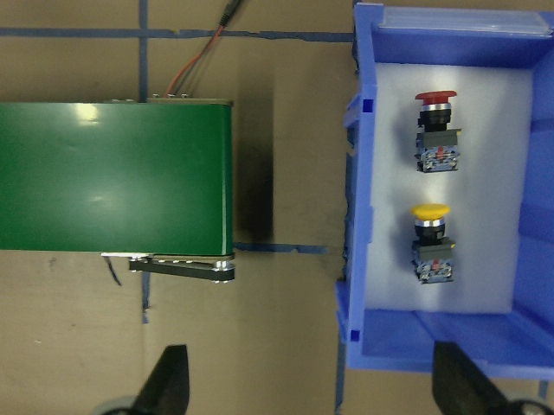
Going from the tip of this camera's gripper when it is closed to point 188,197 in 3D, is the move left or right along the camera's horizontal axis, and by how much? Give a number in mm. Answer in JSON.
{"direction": "left", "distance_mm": 102}

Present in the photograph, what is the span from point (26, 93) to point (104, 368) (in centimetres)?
34.8

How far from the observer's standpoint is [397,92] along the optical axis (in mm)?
419

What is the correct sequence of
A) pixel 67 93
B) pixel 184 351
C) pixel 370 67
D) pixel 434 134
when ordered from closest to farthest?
pixel 184 351 < pixel 370 67 < pixel 434 134 < pixel 67 93

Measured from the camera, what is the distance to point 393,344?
0.371 meters

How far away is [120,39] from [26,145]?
15.8cm

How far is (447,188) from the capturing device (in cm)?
42.7

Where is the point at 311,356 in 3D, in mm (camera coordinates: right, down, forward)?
(39, 181, 487)

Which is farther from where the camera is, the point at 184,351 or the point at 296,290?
the point at 296,290

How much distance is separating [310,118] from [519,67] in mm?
219

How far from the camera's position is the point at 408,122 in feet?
1.383

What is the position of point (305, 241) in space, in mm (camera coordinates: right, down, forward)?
(31, 40, 470)

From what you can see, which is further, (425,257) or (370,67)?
(425,257)

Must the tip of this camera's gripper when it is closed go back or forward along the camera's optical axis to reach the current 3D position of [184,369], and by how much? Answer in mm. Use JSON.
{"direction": "back", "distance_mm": 19}

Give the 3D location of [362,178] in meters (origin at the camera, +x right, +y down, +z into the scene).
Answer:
(0.067, -0.023, 0.322)

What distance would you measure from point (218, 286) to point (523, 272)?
335 millimetres

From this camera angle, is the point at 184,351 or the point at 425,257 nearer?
the point at 184,351

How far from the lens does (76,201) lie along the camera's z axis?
0.410 meters

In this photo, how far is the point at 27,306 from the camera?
504 mm

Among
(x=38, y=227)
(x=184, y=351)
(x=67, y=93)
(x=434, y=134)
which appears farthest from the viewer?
(x=67, y=93)

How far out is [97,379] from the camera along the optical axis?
51.0cm

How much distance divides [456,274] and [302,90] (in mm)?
264

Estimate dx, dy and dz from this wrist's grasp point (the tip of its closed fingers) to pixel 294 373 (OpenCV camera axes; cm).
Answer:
(0.8, 14.6, 33.1)

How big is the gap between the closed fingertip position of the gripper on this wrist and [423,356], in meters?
0.236

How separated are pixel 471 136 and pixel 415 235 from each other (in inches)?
4.67

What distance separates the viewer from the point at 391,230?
434 mm

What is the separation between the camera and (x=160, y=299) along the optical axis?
492 mm
